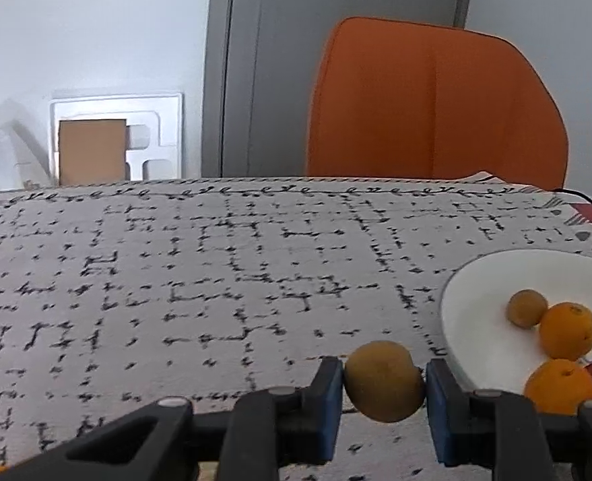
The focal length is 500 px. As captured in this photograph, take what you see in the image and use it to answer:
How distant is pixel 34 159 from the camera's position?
57.08 inches

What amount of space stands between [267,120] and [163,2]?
53.5cm

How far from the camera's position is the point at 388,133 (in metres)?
0.726

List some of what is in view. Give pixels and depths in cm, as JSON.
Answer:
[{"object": "tabletop", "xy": [122, 286], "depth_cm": 32.1}, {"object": "brown fruit", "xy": [382, 380], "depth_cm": 12.9}]

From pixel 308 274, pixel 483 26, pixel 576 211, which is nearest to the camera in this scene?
pixel 308 274

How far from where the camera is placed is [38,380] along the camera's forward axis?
0.782 ft

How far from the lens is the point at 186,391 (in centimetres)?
24.5

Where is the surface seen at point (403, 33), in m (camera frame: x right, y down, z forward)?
(0.162, -0.332, 0.740)

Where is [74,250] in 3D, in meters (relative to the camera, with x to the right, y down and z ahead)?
(-0.170, 0.007, 0.357)

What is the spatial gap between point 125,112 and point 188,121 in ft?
0.713

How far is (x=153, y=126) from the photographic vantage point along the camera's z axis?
1591 millimetres

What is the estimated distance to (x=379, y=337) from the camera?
29.3 centimetres

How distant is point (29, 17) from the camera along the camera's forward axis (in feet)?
4.438

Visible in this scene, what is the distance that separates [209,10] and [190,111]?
33.9 centimetres

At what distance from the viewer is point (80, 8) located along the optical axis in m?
1.378

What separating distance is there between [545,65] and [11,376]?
4.531ft

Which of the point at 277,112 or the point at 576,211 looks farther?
the point at 277,112

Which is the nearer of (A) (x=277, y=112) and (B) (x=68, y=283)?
(B) (x=68, y=283)
